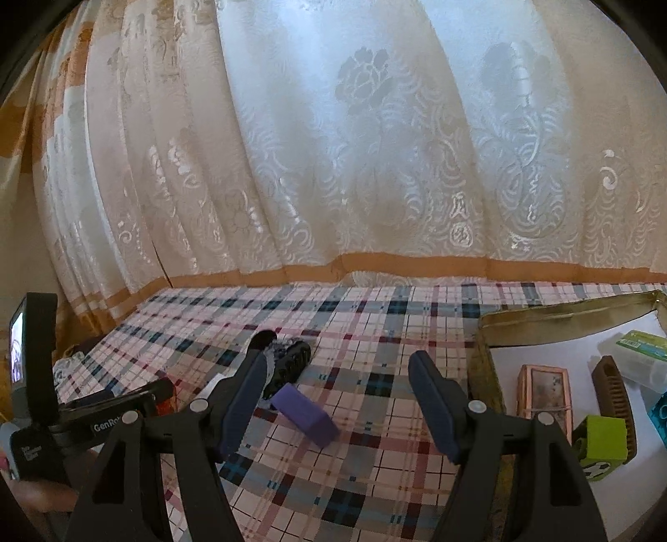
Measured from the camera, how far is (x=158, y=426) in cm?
6.0

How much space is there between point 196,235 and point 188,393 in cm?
28.3

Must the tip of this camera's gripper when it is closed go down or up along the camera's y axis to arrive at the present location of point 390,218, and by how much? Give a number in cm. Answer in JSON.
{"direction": "up", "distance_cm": 12.2}

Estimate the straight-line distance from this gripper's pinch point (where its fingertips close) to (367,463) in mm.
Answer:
83

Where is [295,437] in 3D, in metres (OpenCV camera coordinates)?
(-0.031, 0.112, 0.166)

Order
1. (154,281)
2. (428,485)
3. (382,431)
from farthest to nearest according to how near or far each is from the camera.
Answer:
(154,281)
(382,431)
(428,485)

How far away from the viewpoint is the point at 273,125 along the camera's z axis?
0.255 metres

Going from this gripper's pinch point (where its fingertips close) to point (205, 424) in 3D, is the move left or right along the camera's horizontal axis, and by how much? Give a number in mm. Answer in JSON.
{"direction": "left", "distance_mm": 42}

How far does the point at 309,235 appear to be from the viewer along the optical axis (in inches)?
12.90

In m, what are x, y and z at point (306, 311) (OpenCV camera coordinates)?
(-0.037, 0.030, 0.316)

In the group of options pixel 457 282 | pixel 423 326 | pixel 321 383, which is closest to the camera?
pixel 321 383

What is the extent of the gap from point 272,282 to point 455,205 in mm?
287

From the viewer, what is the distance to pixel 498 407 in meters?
0.108

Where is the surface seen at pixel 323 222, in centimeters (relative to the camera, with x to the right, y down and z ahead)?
(-1.7, -8.5, 33.2)

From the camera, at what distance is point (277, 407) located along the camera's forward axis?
0.152m

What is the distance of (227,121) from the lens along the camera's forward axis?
26.4 cm

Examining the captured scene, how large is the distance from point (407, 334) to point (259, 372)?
18.3cm

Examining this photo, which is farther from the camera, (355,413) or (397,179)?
(397,179)

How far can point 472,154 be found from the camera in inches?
8.68

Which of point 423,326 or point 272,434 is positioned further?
point 423,326

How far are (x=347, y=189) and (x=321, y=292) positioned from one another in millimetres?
143

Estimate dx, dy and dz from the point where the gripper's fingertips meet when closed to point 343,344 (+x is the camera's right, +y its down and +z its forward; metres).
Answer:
(0.006, 0.020, 0.121)

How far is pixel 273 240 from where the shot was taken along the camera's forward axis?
1.167 ft

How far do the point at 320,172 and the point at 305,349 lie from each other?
21.8 cm

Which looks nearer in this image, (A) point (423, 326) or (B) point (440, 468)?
(B) point (440, 468)

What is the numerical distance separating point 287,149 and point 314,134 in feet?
0.141

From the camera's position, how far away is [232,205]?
0.337m
